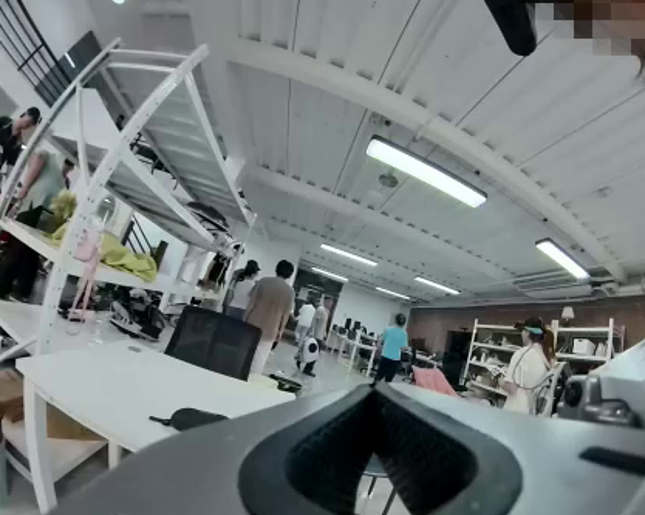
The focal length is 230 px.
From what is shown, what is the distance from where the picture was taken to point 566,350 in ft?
7.487

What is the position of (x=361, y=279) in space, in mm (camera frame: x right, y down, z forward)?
(845, 479, 5096)

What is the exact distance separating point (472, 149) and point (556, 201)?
1176 mm

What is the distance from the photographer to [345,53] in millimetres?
1480

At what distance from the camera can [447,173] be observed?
5.769 feet

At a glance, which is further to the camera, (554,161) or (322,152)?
(322,152)

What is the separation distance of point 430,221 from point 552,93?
2.345 metres

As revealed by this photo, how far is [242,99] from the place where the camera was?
2.222 metres

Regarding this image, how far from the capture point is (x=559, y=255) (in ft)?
6.238

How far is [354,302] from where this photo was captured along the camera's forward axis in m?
5.287

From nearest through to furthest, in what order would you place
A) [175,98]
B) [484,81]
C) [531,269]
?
1. [175,98]
2. [484,81]
3. [531,269]

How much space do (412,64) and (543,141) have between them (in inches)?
49.10

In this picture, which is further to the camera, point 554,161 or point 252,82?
point 252,82

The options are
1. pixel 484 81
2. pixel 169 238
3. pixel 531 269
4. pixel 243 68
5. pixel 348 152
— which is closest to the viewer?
pixel 484 81

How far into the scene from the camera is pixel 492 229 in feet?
8.836

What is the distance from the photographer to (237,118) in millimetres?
2363

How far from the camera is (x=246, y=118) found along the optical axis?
8.311ft

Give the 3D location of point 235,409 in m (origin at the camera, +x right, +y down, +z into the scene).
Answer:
(-0.312, 0.507, 0.707)

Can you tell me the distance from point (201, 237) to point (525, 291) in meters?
4.932

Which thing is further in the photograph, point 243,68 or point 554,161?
point 243,68

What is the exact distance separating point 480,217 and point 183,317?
3259mm

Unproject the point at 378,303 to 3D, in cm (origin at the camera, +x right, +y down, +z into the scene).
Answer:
(129.0, 109.5, 530.6)

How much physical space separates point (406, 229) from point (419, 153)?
1.542m
